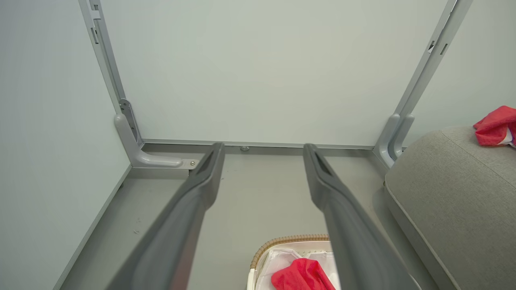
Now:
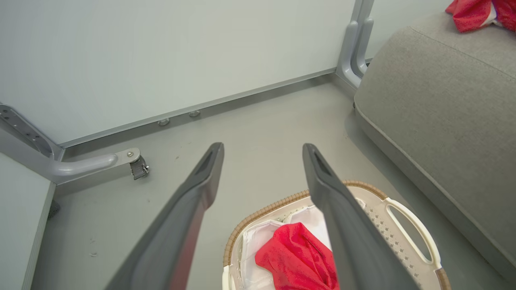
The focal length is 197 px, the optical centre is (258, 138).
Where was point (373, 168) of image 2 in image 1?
[392, 244]
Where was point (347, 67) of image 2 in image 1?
[384, 149]
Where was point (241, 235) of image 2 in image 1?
[267, 251]
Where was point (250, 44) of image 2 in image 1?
[308, 111]
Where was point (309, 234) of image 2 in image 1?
[322, 272]
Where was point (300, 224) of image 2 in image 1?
[316, 261]
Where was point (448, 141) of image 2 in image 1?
[460, 232]
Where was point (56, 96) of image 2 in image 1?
[161, 106]
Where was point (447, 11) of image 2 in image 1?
[474, 126]
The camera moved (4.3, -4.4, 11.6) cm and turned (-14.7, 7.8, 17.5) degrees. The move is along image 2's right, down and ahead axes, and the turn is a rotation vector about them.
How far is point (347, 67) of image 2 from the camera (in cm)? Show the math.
Same point in image 1: (384, 149)
Lens distortion: small
With the camera's turn undone = (384, 149) rotated by (14.7, -7.8, -17.5) degrees = (344, 66)
Disparity in x = 344 - 347 = -3 px, too small to triangulate
Depth by eye ~ 71.4 cm
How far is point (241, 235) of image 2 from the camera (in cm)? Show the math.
Same point in image 1: (267, 251)
Lens distortion: small
With the camera's turn undone = (267, 251) rotated by (14.7, -7.8, -17.5) degrees = (264, 188)
Disparity in y = 188 - 235 = -47 px
Pixels from centre = 188 - 138 = 50 px
Depth = (focal length * move down - pixels from centre * move ahead) / disparity = (197 * (-4.4) - 50 * 11.6) / (-47) = (-866.8 - 580) / (-47) = -1446.8 / (-47) = 30.8 cm
